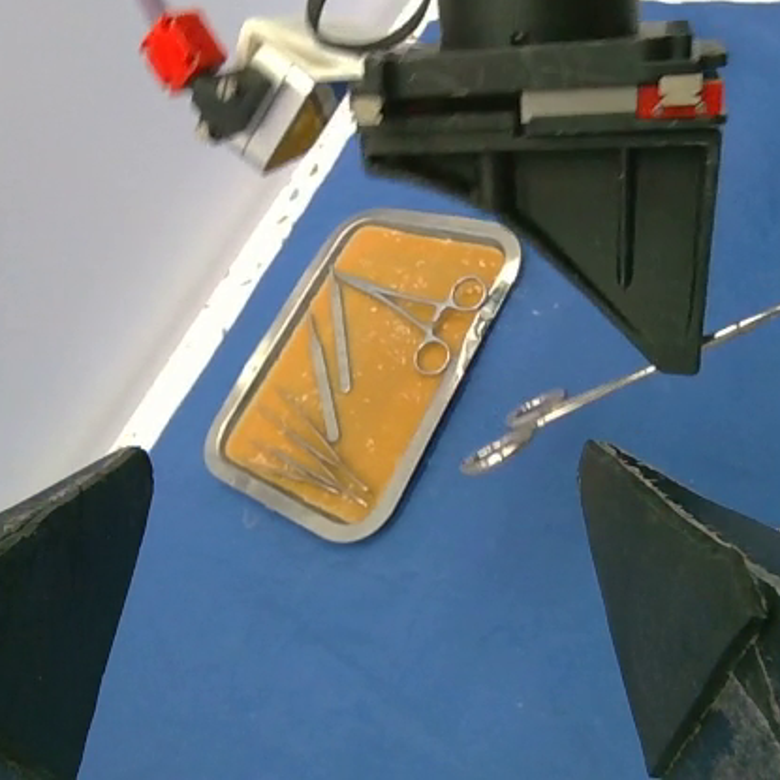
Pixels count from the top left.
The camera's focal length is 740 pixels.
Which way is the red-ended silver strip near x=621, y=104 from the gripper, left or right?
right
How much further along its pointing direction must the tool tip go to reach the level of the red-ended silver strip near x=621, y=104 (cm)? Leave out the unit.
8.4
